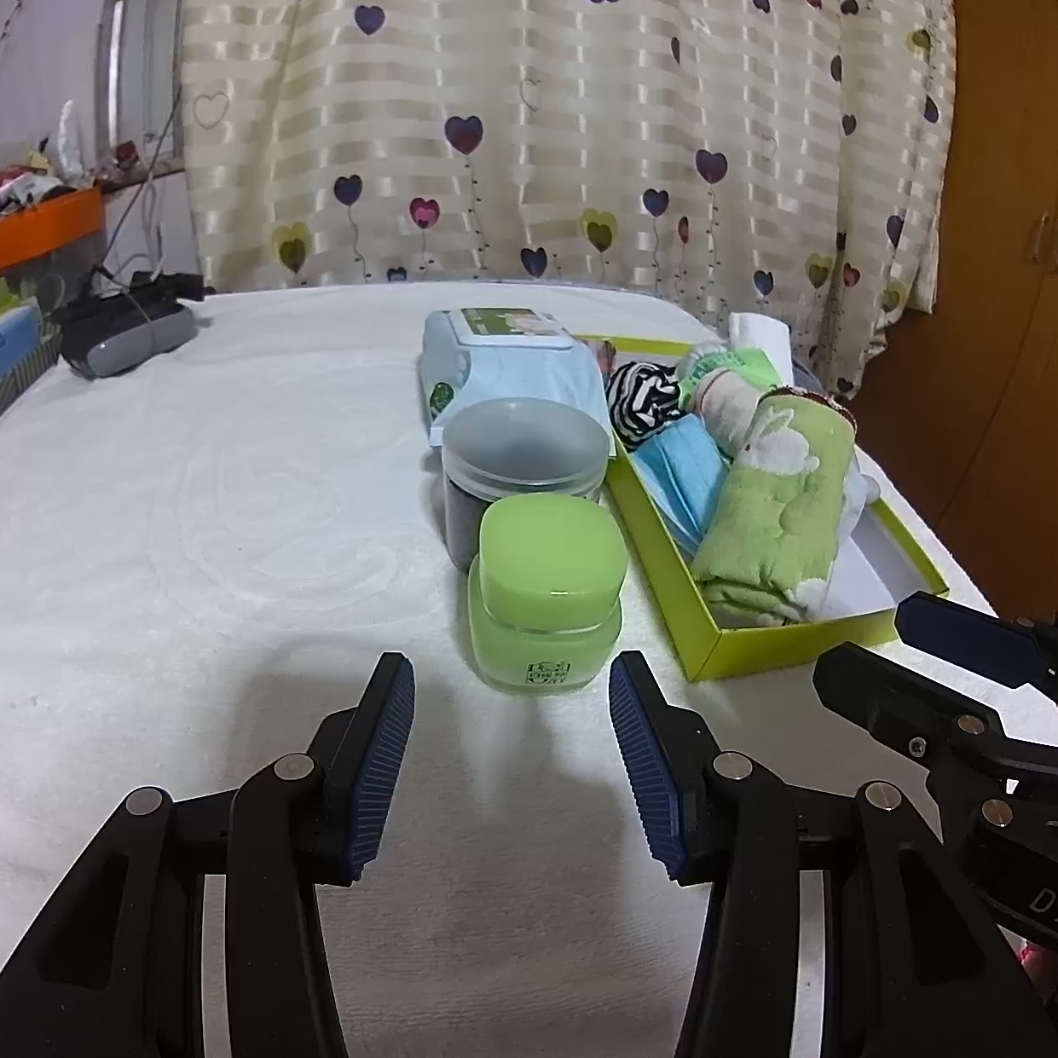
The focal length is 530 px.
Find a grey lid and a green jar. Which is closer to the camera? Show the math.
Grey lid: at (523, 479), depth ~ 19.4 cm
Green jar: at (546, 598), depth ~ 15.3 cm
Comparison: 15.3 < 19.4
Closer to the camera: green jar
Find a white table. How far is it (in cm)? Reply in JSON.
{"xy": [170, 547], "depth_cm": 22.8}
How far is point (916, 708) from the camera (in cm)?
8.7
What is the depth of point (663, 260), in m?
0.771
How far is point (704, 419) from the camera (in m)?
0.300
